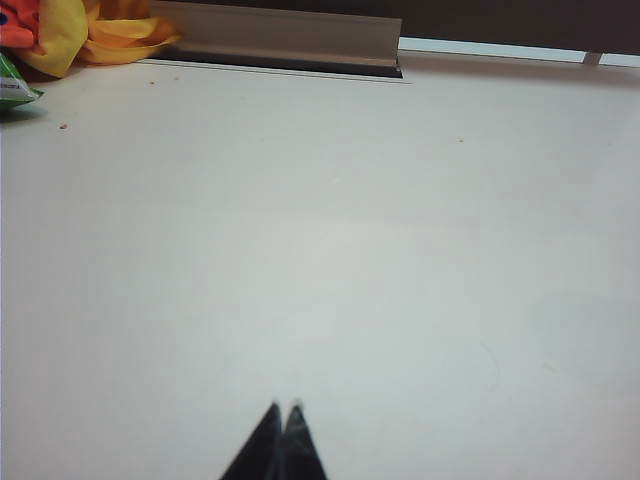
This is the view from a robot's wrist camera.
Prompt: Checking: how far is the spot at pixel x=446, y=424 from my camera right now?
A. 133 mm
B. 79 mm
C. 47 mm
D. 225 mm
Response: D

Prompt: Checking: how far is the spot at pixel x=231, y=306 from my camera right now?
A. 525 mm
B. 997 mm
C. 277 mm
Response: C

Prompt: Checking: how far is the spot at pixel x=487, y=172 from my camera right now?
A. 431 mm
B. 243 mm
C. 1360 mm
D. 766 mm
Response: A

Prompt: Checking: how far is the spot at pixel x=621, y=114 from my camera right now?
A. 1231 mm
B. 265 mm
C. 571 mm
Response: C

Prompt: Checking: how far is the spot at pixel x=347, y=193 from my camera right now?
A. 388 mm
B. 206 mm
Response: A

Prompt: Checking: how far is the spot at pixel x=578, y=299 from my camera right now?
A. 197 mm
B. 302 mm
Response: B

